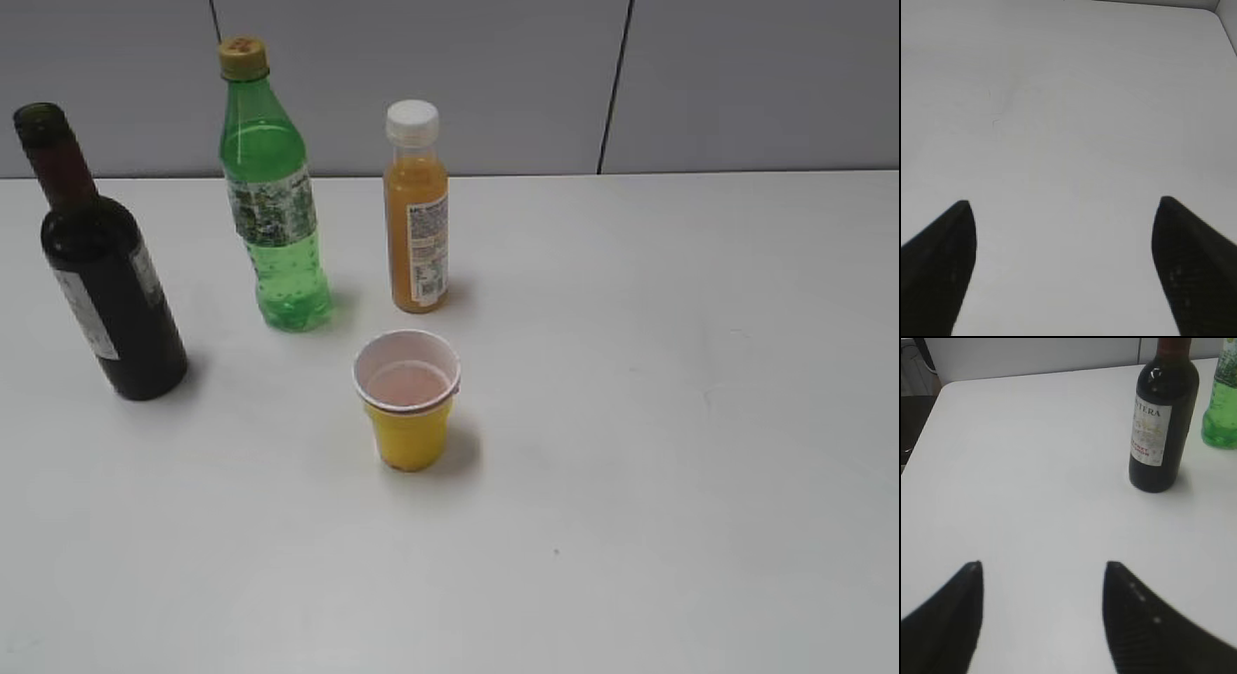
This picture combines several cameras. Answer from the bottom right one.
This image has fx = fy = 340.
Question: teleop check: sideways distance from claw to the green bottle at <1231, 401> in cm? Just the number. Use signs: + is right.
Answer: 24.6

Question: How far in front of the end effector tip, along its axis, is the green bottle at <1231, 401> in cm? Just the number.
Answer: 36.0

